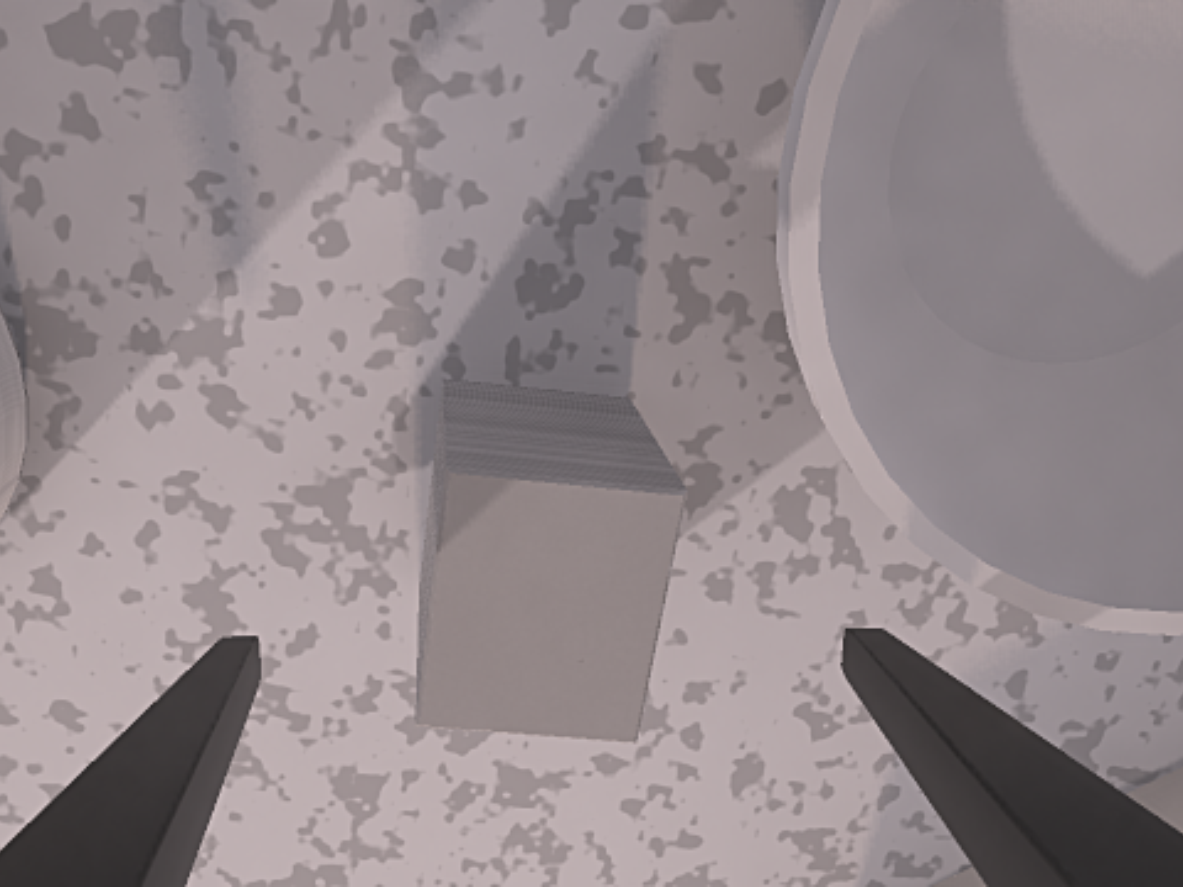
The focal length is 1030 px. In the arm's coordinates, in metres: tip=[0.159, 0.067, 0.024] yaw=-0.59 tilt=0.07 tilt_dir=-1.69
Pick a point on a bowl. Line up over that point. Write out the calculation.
Bowl: at (1043, 294)
Where the gripper would land: (533, 564)
Offset right in the picture: about 0.068 m
Offset up in the picture: about 0.041 m
Picture right, in the arm's axes = (cos(yaw), sin(yaw)) = (cos(-0.59), sin(-0.59)) = (0.831, -0.556)
Picture up, in the arm's axes = (-sin(yaw), cos(yaw)) = (0.556, 0.831)
Move = offset right * picture right + offset up * picture up = 0.068 * (0.831, -0.556) + 0.041 * (0.556, 0.831) = (0.079, -0.004) m
Target = tip + move = (0.159, 0.067) + (0.079, -0.004) = (0.238, 0.063) m
Length of the move = sqrt(0.079^2 + (-0.004)^2) = 0.079 m
Lined up before the move (within 0.02 m)? 0.079 >= 0.02, so no
